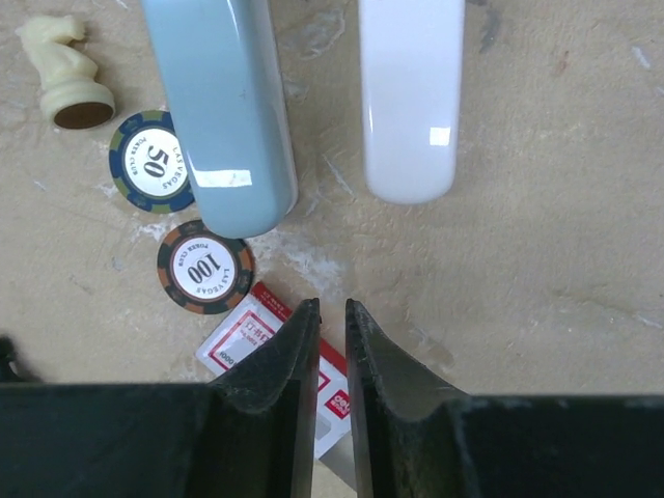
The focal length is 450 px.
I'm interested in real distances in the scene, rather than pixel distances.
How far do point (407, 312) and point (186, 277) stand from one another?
0.09m

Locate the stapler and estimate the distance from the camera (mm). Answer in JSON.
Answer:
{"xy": [234, 114], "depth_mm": 130}

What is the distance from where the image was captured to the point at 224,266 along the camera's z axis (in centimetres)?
18.3

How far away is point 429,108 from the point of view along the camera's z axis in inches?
4.95

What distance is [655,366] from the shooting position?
0.18m

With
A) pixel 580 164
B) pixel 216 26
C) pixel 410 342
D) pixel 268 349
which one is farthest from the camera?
pixel 410 342

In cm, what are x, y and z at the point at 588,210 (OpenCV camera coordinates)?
(9.7, -1.5, 16.8)

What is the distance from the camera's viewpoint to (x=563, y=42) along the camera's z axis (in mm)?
157

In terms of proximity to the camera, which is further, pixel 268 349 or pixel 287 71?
pixel 287 71

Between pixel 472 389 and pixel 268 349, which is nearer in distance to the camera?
pixel 268 349

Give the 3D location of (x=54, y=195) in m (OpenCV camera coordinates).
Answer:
(-0.114, -0.022, 0.185)

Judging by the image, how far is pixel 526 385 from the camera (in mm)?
186

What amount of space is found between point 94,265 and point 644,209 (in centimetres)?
22.0

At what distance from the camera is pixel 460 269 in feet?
0.58

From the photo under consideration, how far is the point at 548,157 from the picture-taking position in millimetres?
166

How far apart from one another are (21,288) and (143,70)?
4.33 inches

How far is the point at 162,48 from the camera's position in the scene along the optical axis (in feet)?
0.41

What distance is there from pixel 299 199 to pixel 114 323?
0.10m
